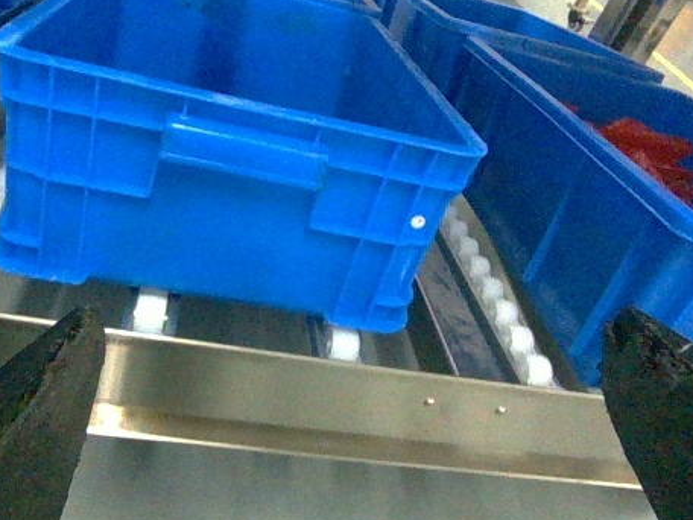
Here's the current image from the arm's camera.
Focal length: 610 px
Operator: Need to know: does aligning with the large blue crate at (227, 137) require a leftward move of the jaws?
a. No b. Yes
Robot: b
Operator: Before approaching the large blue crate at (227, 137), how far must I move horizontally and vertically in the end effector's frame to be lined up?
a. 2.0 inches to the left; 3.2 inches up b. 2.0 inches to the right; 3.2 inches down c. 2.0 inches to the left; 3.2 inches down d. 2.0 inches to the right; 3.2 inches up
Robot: c
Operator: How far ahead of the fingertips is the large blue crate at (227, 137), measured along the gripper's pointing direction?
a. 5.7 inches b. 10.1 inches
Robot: b
